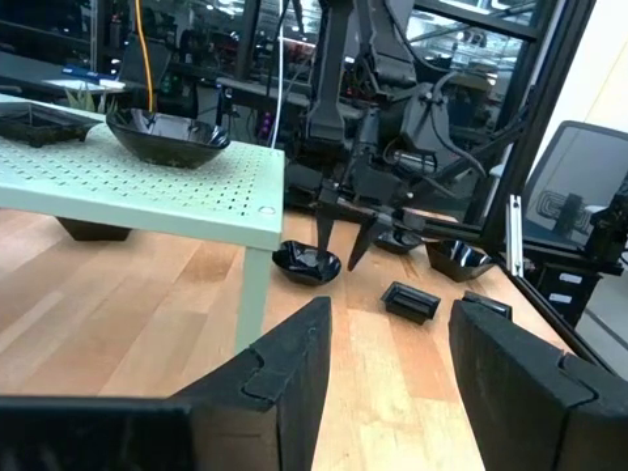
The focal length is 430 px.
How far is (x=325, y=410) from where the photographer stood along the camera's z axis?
31.3cm

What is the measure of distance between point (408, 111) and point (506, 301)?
30.7 centimetres

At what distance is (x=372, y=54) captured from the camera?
20.36 inches

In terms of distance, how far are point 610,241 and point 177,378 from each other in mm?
791

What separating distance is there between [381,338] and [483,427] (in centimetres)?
35.3

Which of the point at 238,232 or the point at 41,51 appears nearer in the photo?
the point at 238,232

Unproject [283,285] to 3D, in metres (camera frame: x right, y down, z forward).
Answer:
(-0.034, 0.057, 0.485)

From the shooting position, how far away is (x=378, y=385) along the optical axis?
1.159ft

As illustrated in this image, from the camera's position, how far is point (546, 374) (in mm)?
62

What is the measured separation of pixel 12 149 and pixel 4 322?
5.92 inches

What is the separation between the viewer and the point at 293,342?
7.8 cm

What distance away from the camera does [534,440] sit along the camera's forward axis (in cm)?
6.2

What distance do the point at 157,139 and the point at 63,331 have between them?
0.586 ft

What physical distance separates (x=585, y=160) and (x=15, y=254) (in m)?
1.197

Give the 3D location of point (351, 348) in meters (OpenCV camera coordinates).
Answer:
(0.036, 0.106, 0.396)

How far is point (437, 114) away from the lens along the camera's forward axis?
18.98 inches

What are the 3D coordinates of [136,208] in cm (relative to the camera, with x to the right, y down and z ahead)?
(-9.2, -1.4, 22.6)

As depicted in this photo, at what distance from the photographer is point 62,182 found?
0.239m

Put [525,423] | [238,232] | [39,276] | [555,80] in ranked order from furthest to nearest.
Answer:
[555,80] > [39,276] > [238,232] > [525,423]

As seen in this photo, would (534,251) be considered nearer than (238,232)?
No

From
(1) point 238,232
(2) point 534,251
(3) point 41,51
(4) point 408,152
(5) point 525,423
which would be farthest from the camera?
(3) point 41,51

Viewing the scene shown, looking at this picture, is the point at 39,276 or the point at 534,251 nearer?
the point at 39,276

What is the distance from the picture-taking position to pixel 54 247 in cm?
46.7
